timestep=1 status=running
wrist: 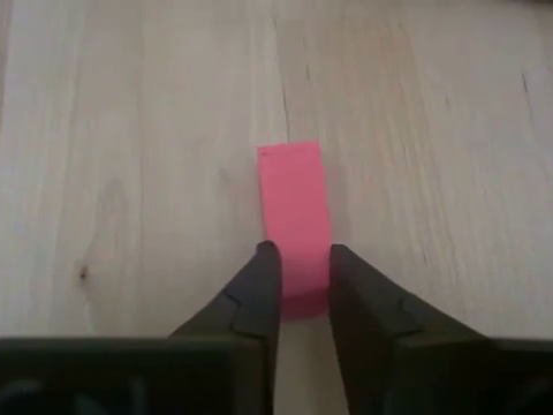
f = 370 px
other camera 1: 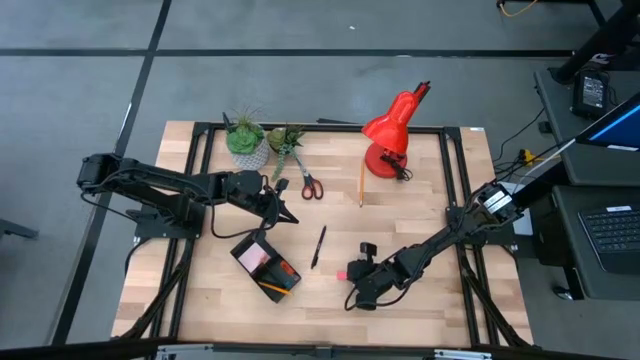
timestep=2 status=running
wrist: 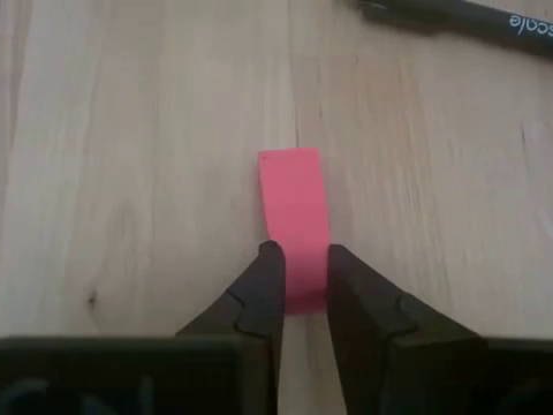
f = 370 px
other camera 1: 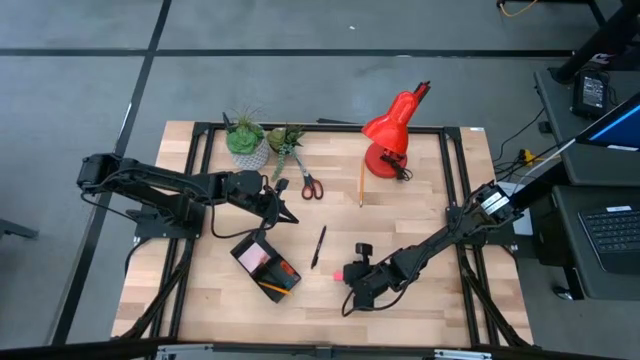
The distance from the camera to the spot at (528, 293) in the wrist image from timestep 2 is 12.2 cm.
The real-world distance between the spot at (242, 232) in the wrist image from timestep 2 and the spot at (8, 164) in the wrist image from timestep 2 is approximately 7.9 cm.
